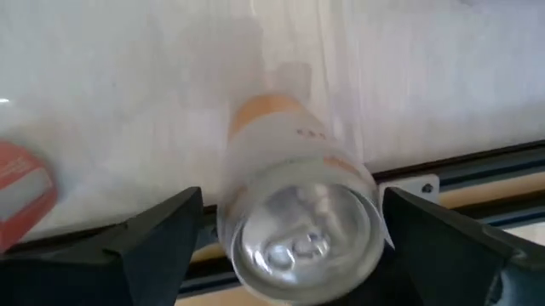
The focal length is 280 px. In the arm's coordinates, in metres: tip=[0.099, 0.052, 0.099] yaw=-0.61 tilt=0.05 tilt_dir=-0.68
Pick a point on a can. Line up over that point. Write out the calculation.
Can: at (317, 250)
Going straight down, the gripper lands at: (298, 199)
Gap right in the image: about 0.006 m
Gap up in the image: about -0.017 m
Image right, in the arm's axes = (cos(yaw), sin(yaw)) = (cos(-0.61), sin(-0.61)) = (0.820, -0.573)
Image up, in the arm's axes = (-sin(yaw), cos(yaw)) = (0.573, 0.820)
Move = gap right * image right + gap up * image up = 0.006 * (0.820, -0.573) + (-0.017) * (0.573, 0.820) = (-0.005, -0.017) m
Target = tip + move = (0.099, 0.052) + (-0.005, -0.017) = (0.094, 0.035) m
Distance to move = sqrt((-0.005)^2 + (-0.017)^2) = 0.018 m
Lined up before the move (within 0.02 m)? 0.018 < 0.02, so yes
